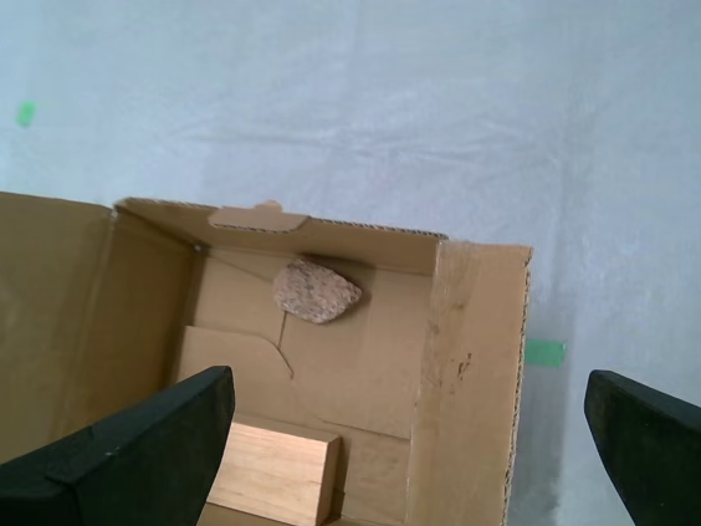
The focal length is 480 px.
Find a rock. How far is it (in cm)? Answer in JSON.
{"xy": [312, 292], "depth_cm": 36.7}
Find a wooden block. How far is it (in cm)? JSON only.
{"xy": [276, 475], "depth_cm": 33.6}
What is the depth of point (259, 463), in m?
0.340
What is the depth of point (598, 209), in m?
0.366
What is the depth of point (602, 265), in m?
0.358
